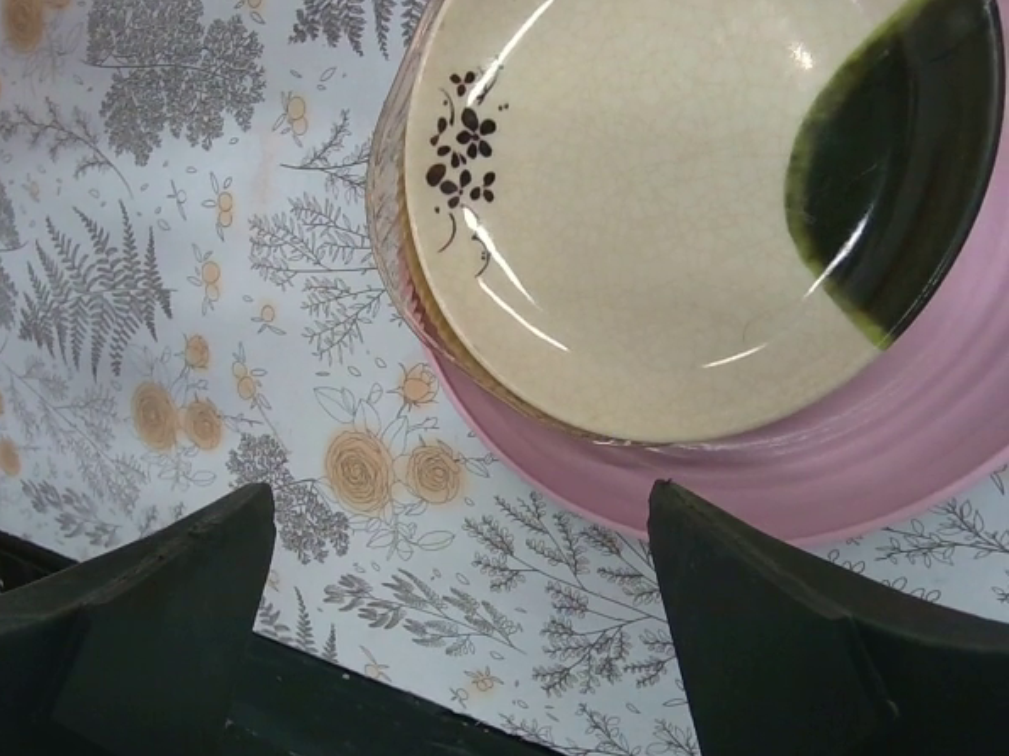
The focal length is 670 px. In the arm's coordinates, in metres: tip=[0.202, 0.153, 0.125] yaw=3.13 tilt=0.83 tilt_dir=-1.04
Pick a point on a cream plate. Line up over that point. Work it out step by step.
Cream plate: at (599, 141)
Going straight down, the gripper lands at: (569, 439)
Gap right in the picture ~ 0.005 m
Gap up in the picture ~ 0.088 m
Picture right, in the arm's axes = (cos(yaw), sin(yaw)) = (cos(3.13), sin(3.13)) = (-1.000, 0.012)
Picture up, in the arm's axes = (-sin(yaw), cos(yaw)) = (-0.012, -1.000)
Move = gap right * picture right + gap up * picture up = 0.005 * (-1.000, 0.012) + 0.088 * (-0.012, -1.000) = (-0.006, -0.088) m
New position = tip + move = (0.202, 0.153) + (-0.006, -0.088) = (0.196, 0.065) m
Distance to move = sqrt((-0.006)**2 + (-0.088)**2) = 0.088 m
Already lined up (within 0.02 m)? 0.088 >= 0.02, so no
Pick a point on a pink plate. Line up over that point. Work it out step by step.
Pink plate: at (916, 428)
Going straight down, the gripper lands at: (569, 439)
Gap right in the picture ~ 0.092 m
Gap up in the picture ~ 0.006 m
Picture right, in the arm's axes = (cos(yaw), sin(yaw)) = (cos(3.13), sin(3.13)) = (-1.000, 0.012)
Picture up, in the arm's axes = (-sin(yaw), cos(yaw)) = (-0.012, -1.000)
Move = gap right * picture right + gap up * picture up = 0.092 * (-1.000, 0.012) + 0.006 * (-0.012, -1.000) = (-0.092, -0.005) m
New position = tip + move = (0.202, 0.153) + (-0.092, -0.005) = (0.110, 0.148) m
Distance to move = sqrt((-0.092)**2 + (-0.005)**2) = 0.092 m
Already lined up (within 0.02 m)? 0.092 >= 0.02, so no
